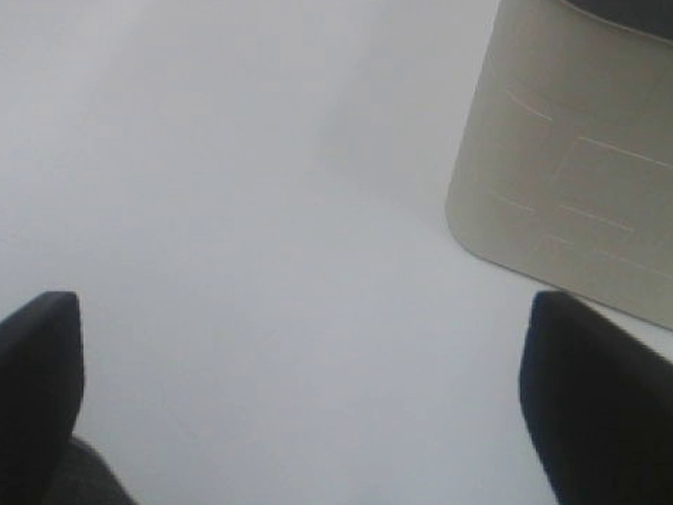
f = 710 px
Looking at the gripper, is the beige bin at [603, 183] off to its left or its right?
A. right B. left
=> A.
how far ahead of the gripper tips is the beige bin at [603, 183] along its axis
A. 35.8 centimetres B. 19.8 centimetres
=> B.
